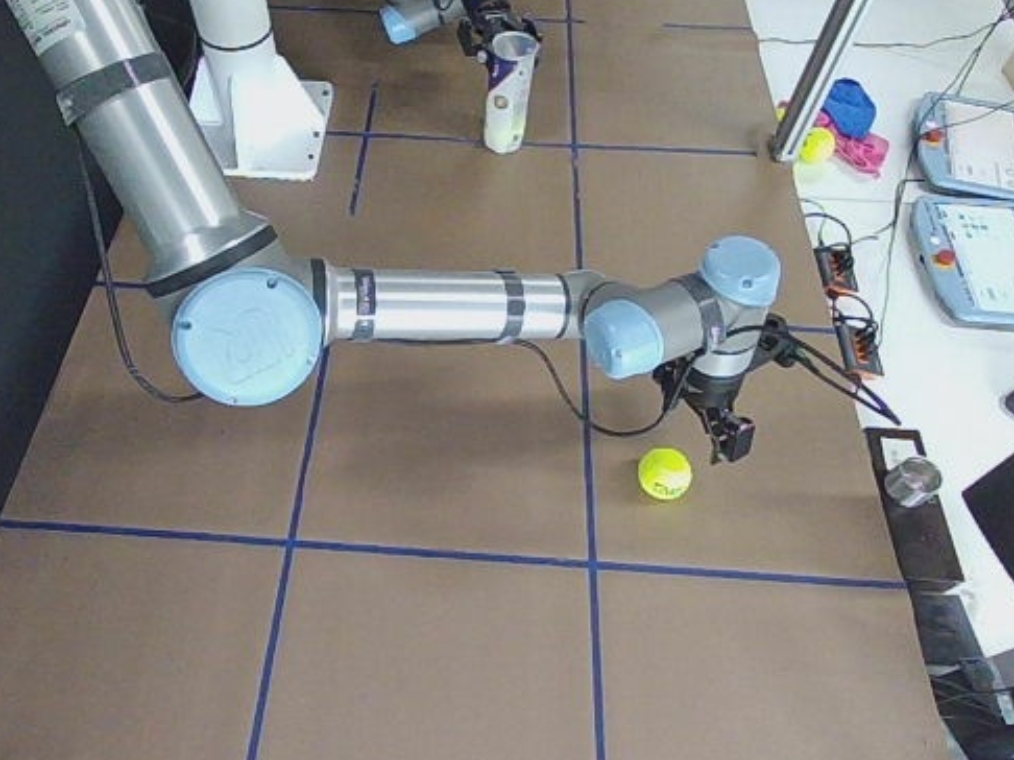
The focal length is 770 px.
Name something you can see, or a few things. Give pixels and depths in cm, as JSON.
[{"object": "small metal cup", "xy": [910, 481], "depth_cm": 108.3}, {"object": "blue cloth", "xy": [848, 103], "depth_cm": 167.9}, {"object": "spare tennis ball on desk", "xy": [818, 147], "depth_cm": 154.8}, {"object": "pink cloth", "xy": [868, 153], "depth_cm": 157.9}]
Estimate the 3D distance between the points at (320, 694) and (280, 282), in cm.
56.5
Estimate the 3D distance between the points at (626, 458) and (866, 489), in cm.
32.9
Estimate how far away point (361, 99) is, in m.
1.548
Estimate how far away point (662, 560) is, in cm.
101.0
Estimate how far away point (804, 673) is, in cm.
93.1
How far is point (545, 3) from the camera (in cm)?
173.8
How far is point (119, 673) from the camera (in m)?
0.933
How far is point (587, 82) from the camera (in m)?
1.574
